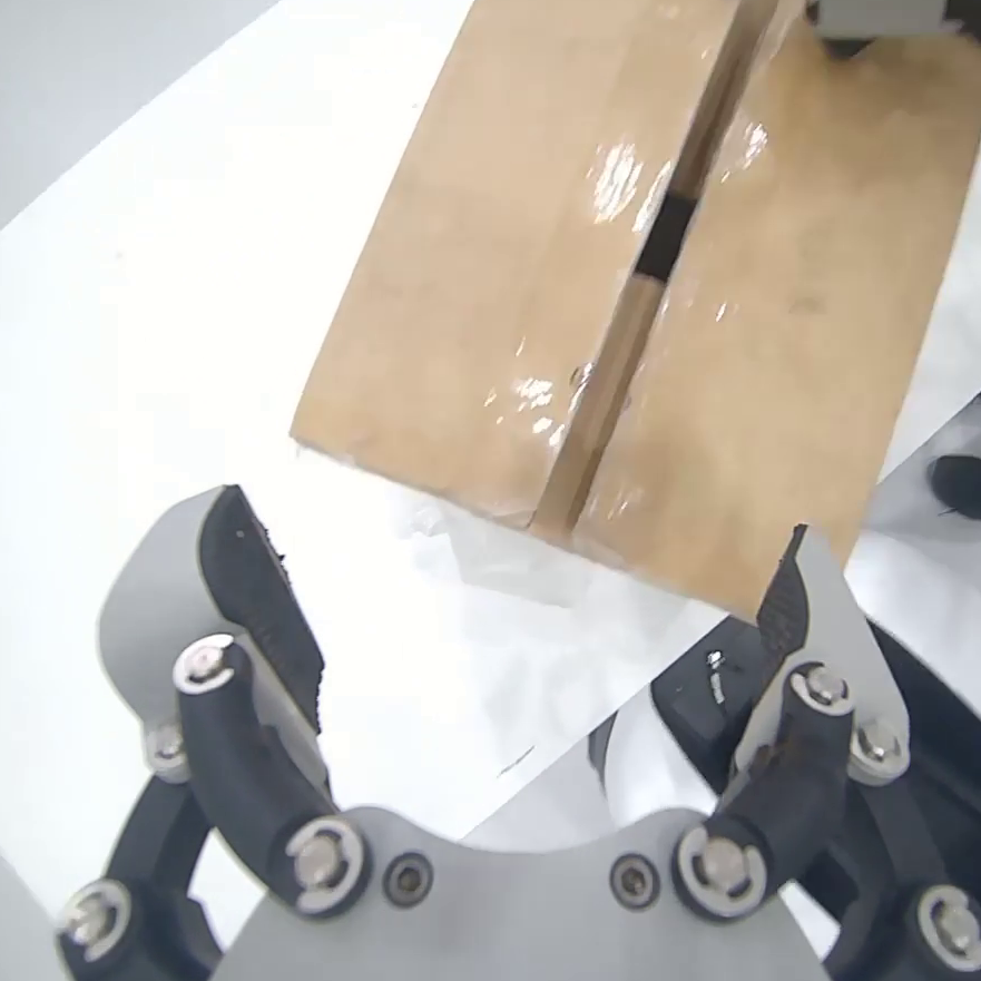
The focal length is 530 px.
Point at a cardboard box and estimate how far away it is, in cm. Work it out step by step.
Pixel: (631, 65)
Endpoints: (416, 131), (923, 330)
Apparent size = sqrt((923 - 416)^2 + (330 - 131)^2) = 545 px
Actual size ≈ 23.7 cm
Distance = focal length * actual size / apparent size = 530 * 23.7 / 545 = 23.0 cm
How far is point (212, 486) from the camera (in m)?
0.39
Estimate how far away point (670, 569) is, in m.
0.22
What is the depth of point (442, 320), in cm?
21.7
